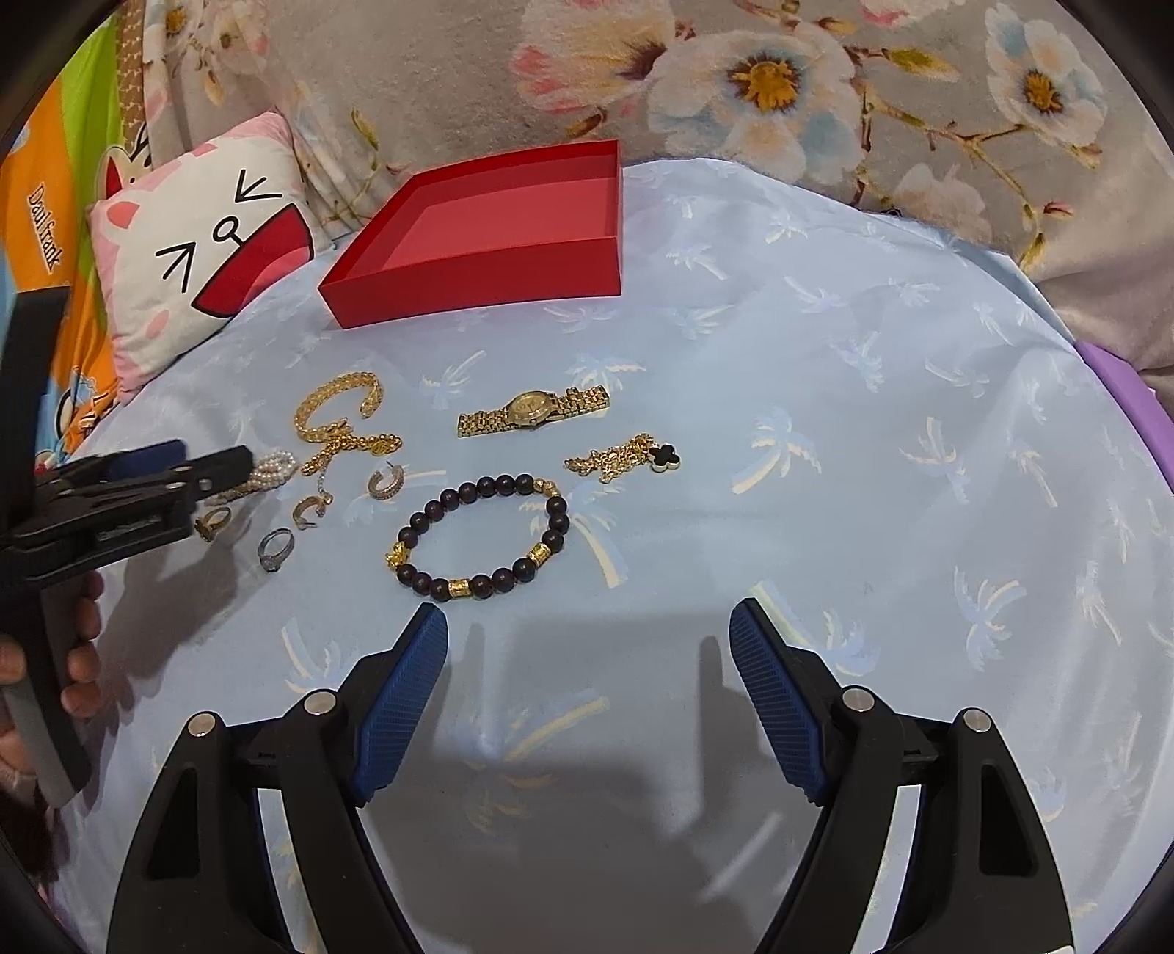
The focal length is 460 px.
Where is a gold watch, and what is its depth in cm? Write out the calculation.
Location: (532, 409)
Edges: (459, 419), (609, 398)
Span in the image = √((609 − 459)² + (419 − 398)²) = 151 px
Real span ≈ 7.6 cm
Distance from the camera = focal length × real span ÷ span in the image = 460 × 7.6 ÷ 151 = 23.2 cm
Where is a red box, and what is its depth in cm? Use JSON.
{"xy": [511, 227], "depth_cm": 37.9}
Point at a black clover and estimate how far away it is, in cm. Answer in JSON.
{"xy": [666, 459], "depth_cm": 19.0}
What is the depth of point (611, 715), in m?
0.125
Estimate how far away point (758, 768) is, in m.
0.108
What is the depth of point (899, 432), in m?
0.191
